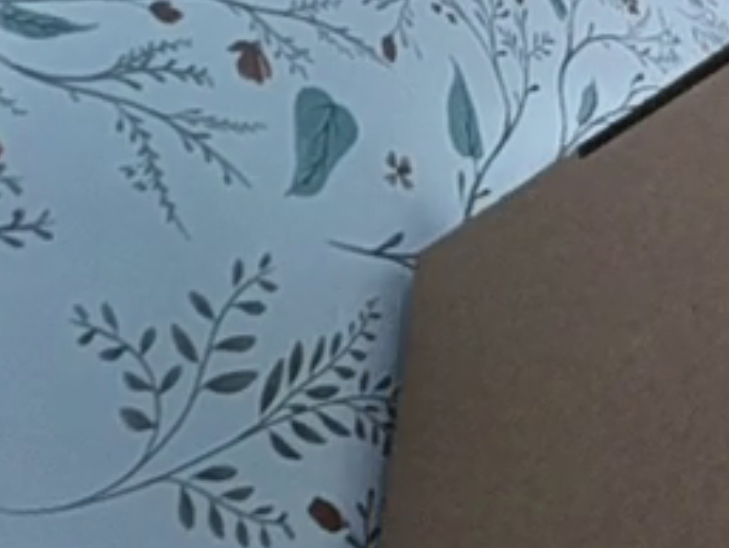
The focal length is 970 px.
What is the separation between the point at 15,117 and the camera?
0.175 metres

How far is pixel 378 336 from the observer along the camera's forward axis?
225 millimetres

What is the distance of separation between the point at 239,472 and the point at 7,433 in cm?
4.9

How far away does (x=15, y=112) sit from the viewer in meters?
0.175

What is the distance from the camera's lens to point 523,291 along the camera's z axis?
0.194 meters

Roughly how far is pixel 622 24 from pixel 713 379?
27.3 cm

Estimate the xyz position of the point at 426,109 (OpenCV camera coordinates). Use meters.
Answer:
(0.017, -0.045, 0.265)

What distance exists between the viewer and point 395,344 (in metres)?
0.229

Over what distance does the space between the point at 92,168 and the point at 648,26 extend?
288mm

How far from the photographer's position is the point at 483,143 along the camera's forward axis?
279 millimetres

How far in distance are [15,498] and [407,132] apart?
5.72 inches

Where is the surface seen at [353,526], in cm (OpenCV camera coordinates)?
(-0.2, 5.4, 20.3)

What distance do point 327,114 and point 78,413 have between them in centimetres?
10.3

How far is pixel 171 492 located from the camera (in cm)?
17.5

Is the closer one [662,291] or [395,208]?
[662,291]

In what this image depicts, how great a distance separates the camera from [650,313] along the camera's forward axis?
156mm

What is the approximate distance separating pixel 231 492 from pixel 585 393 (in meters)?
0.071

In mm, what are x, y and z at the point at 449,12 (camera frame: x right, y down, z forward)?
(26, -80, 288)

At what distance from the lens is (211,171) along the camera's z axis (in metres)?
0.205

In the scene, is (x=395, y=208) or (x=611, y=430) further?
(x=395, y=208)
